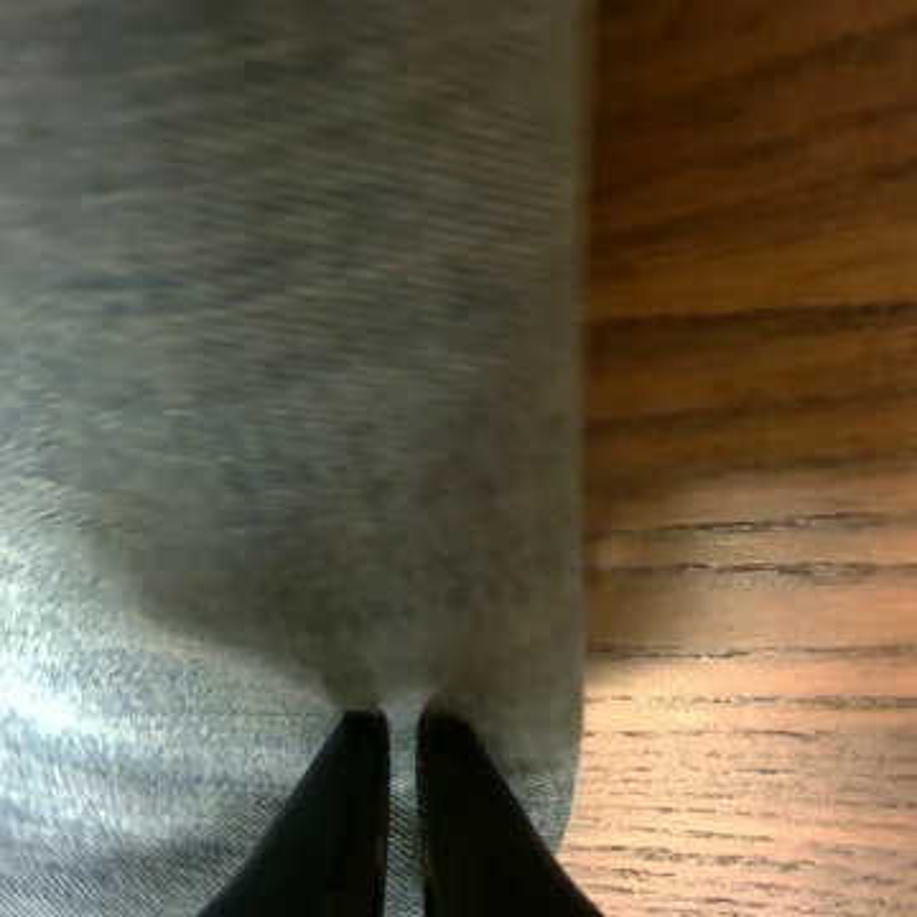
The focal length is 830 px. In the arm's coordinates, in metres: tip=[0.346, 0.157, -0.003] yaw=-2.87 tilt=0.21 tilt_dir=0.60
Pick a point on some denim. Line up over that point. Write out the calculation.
Denim: at (87, 276)
Where the gripper would land: (407, 726)
Gap right in the image ≈ -0.031 m
Gap up in the image ≈ 0.053 m
Image right, in the arm's axes = (cos(yaw), sin(yaw)) = (cos(-2.87), sin(-2.87)) = (-0.963, -0.268)
Image up, in the arm's axes = (-sin(yaw), cos(yaw)) = (0.268, -0.963)
Move = gap right × image right + gap up × image up = -0.031 × (-0.963, -0.268) + 0.053 × (0.268, -0.963) = (0.044, -0.043) m
New position = tip + move = (0.346, 0.157) + (0.044, -0.043) = (0.390, 0.114) m
Distance to move = √(0.044² + (-0.043)²) = 0.062 m
Lined up already (within 0.02 m)? 0.062 ≥ 0.02, so no
